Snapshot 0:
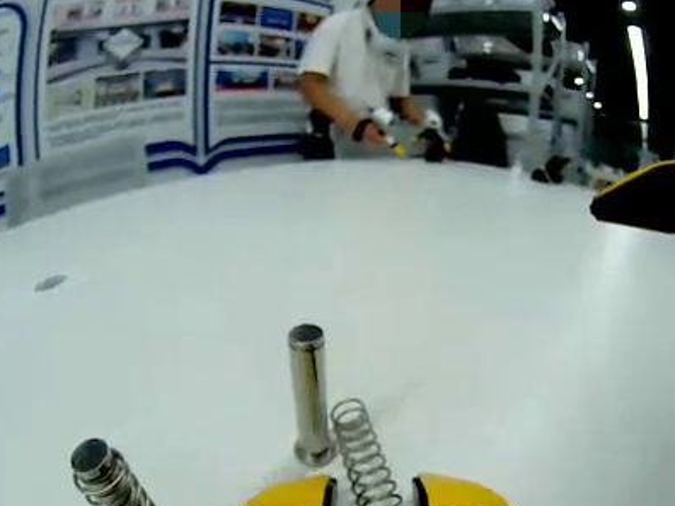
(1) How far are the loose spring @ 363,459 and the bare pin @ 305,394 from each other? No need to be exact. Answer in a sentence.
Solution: A string stretched from the loose spring @ 363,459 to the bare pin @ 305,394 would measure 0.04 m.
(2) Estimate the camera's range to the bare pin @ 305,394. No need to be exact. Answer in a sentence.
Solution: Seen from the camera, the bare pin @ 305,394 lies at a depth of 0.11 m.
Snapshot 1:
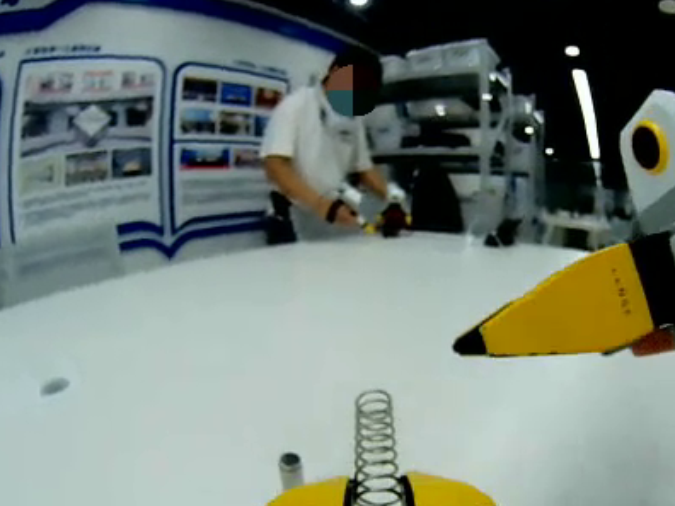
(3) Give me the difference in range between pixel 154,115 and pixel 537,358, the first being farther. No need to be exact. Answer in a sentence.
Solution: Taking pixel 537,358 as the reference, pixel 154,115 is farther away by 1.54 m.
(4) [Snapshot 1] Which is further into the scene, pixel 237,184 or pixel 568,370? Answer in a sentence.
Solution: From the camera's viewpoint, the farther of pixel 237,184 and pixel 568,370 is pixel 237,184.
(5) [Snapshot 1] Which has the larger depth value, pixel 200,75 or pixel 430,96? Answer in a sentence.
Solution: Between pixel 430,96 and pixel 200,75, the one that lies farther from the camera is pixel 430,96.
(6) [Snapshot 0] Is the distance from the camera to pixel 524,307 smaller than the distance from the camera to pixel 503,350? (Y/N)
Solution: N
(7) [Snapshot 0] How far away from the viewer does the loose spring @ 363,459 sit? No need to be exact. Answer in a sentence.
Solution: Relative to the camera, the loose spring @ 363,459 sits at a depth of 0.12 m.
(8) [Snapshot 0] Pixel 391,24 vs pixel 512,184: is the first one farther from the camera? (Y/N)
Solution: Y
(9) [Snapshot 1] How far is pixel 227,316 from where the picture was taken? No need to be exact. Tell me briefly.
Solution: The distance between the lens and pixel 227,316 is 0.54 m.
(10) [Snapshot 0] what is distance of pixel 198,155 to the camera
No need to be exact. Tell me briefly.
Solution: The picture puts pixel 198,155 at a depth of 2.06 m.
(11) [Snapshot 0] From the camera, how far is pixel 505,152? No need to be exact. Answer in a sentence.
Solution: From where the picture was taken, pixel 505,152 is about 2.05 m away.
